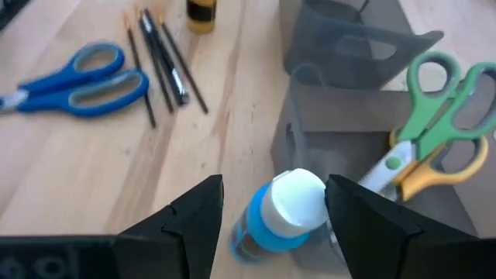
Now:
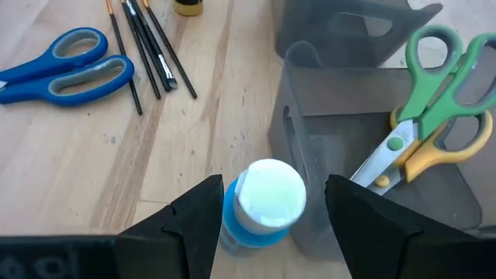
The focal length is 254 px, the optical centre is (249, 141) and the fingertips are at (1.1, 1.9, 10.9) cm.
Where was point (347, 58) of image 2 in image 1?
[351, 78]
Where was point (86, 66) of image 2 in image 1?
[104, 78]
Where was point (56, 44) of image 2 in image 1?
[76, 59]
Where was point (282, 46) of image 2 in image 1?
[290, 64]
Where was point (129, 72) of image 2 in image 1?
[144, 86]
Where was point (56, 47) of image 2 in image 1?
[76, 62]
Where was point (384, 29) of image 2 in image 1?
[387, 53]
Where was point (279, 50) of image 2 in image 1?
[287, 68]
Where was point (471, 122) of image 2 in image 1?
[467, 146]
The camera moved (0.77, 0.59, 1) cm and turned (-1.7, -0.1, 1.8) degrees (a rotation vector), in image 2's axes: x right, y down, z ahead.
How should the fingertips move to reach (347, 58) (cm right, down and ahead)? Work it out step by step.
In image 1: (351, 78)
Lens distortion: small
With the camera's turn undone = (351, 78) rotated by (1.7, 0.1, -1.8) degrees = (350, 67)
Parallax in y = 67 − 58 = 9 px, too small to triangulate
Estimated depth ≈ 25.6 cm
Right of the camera ≈ 10.0 cm
Down from the camera ≈ -8.5 cm
Offset = (right, down, depth) − fingertips = (10.0, -8.5, 25.6) − (1.1, 1.9, 10.9) = (8.9, -10.4, 14.7) cm
If I closed now, would that point be between the fingertips? no
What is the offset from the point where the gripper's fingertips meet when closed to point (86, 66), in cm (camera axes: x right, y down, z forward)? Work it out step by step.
In image 1: (104, 78)
Lens distortion: small
With the camera's turn undone = (104, 78) rotated by (1.7, 0.1, -1.8) degrees = (101, 75)
Parallax in x = 101 − 86 = 15 px
Pixels from centre = 101 − 249 = -148 px
Depth = (focal length × move right − pixels from centre × move ahead) / parallax = (254 × 0.77 − (-148) × 1) / 15 = (195.58 − (-148)) / 15 = 343.58 / 15 = 22.9 cm
Right of the camera ≈ -14.9 cm
Down from the camera ≈ -6.9 cm
Offset = (right, down, depth) − fingertips = (-14.9, -6.9, 22.9) − (1.1, 1.9, 10.9) = (-16.0, -8.8, 12.0) cm
If I closed now, would that point be between the fingertips? no
